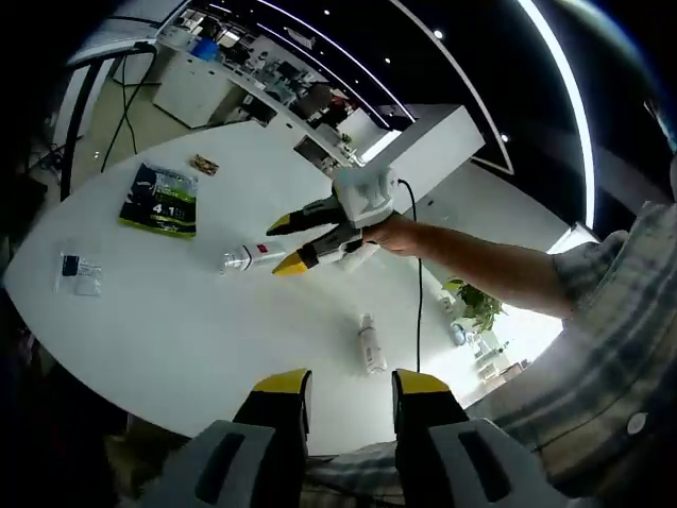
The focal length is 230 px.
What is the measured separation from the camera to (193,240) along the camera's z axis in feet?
0.821

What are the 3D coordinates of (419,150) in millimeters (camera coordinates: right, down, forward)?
(1008, -1337, 2518)

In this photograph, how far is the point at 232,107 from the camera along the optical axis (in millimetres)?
2347

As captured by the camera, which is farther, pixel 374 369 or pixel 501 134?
pixel 501 134

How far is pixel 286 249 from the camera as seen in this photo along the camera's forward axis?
0.406m

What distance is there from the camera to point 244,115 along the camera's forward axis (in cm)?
261.1

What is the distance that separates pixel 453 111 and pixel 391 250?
301.3cm

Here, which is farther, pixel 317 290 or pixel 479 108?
pixel 479 108

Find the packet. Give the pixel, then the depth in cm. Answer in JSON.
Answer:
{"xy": [162, 199], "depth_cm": 23.8}

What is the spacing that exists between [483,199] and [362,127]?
13.611ft

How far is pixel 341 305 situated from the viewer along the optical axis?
41.2 cm

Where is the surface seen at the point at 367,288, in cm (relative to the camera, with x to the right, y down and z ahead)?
(7.1, 8.6, 55.0)

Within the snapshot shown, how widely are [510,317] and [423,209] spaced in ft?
7.483

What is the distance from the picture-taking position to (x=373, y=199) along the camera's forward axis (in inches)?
9.82

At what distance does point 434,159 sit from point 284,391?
3107 mm

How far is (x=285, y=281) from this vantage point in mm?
340

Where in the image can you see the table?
(158,328)

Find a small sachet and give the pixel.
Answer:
(79, 272)

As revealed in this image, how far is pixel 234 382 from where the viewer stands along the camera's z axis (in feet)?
0.566

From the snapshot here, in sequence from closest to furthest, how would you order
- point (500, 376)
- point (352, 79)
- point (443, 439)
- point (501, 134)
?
point (443, 439) < point (500, 376) < point (501, 134) < point (352, 79)
